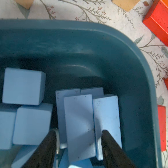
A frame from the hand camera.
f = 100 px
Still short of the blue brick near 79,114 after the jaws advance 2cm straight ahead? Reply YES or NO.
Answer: NO
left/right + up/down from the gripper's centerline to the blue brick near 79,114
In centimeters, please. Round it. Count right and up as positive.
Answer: 0, 2
